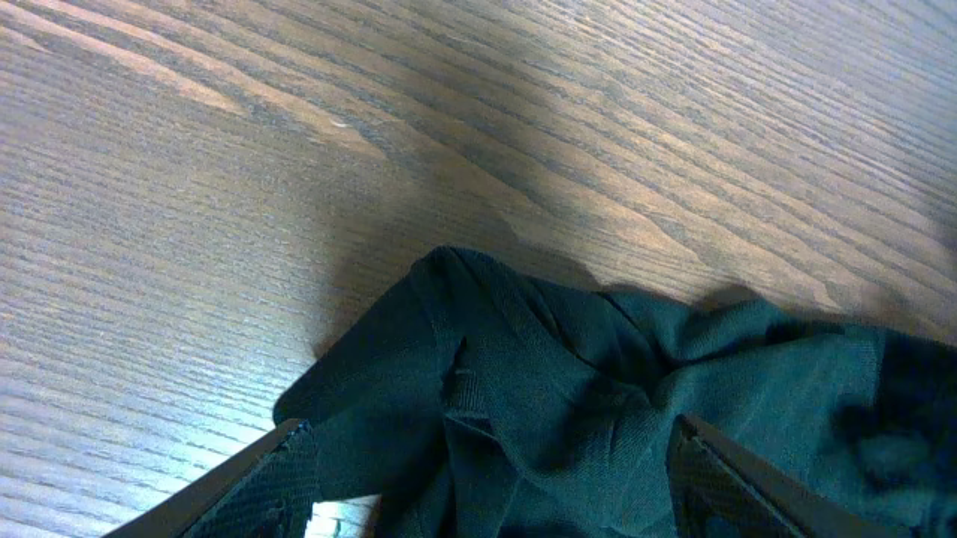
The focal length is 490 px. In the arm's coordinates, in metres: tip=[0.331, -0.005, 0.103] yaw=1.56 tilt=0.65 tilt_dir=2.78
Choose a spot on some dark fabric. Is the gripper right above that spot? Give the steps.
Dark fabric: pixel (494, 398)
Where the gripper would land: (416, 393)
Gap right in the picture ≈ 0.031 m
Gap up in the picture ≈ -0.003 m
Picture right, in the arm's axes = (cos(yaw), sin(yaw)) = (cos(1.56), sin(1.56)) = (0.011, 1.000)
Picture up, in the arm's axes = (-sin(yaw), cos(yaw)) = (-1.000, 0.011)
Move = gap right × picture right + gap up × picture up = 0.031 × (0.011, 1.000) + (-0.003) × (-1.000, 0.011) = (0.003, 0.031) m
Goal = tip + move = (0.331, -0.005) + (0.003, 0.031) = (0.334, 0.026) m
Distance to move = √(0.003² + 0.031²) = 0.031 m
Lined up (within 0.02 m)? 0.031 ≥ 0.02, so no
